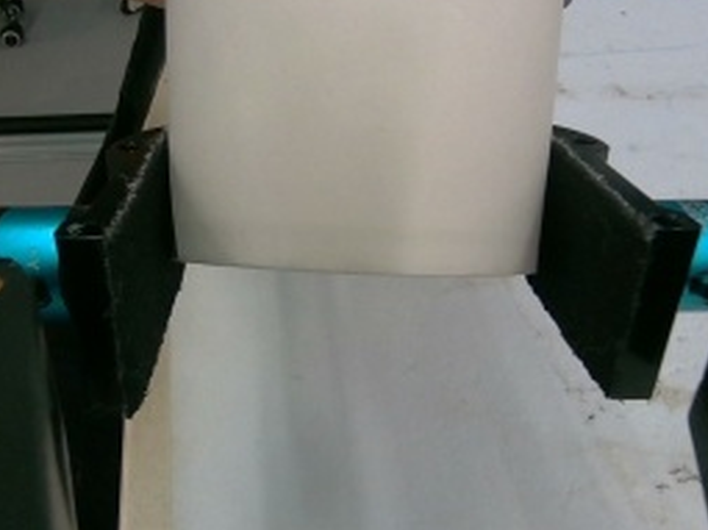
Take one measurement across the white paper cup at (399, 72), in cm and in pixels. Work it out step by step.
Physical span ~ 5.9 cm
Edge pixels: (167, 72), (553, 72)
Span in pixels = 553 - 167 = 386 px
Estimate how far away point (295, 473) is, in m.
0.19
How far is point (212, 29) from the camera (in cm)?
8.7
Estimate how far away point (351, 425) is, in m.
0.21
